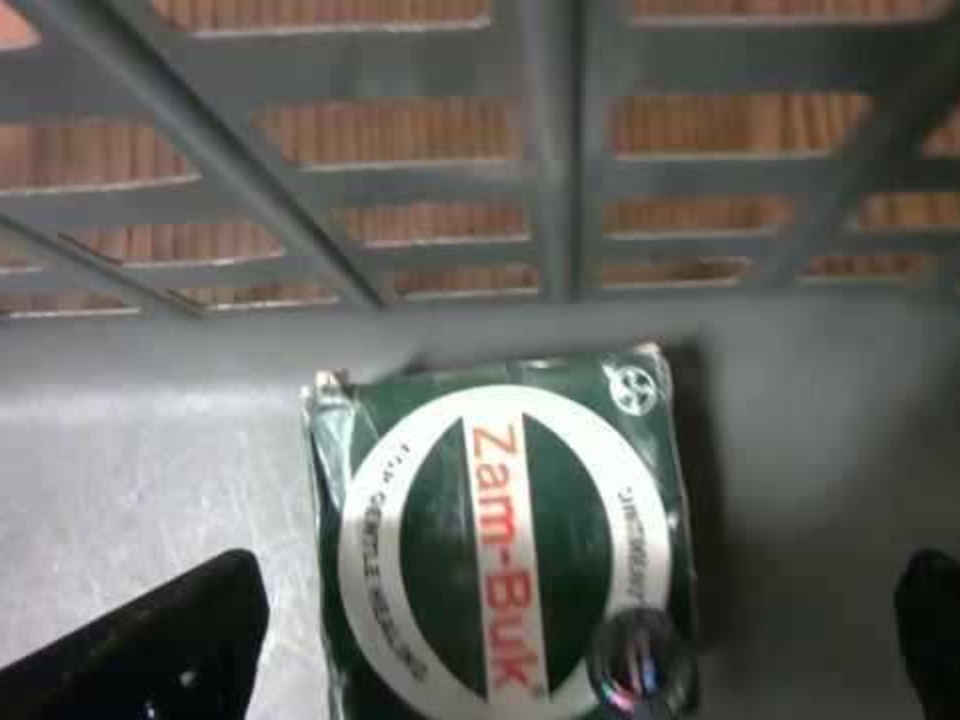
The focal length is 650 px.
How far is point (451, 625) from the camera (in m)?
0.102
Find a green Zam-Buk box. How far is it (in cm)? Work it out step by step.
Position in the image: (497, 479)
Endpoints: (318, 558), (685, 526)
Size in the image = sqrt((685 - 318)^2 + (558 - 526)^2) = 368 px
True size: about 5.9 cm
Depth = focal length * true size / size in the image = 650 * 5.9 / 368 = 10.4 cm
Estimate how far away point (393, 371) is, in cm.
13.2
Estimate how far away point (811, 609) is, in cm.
12.8
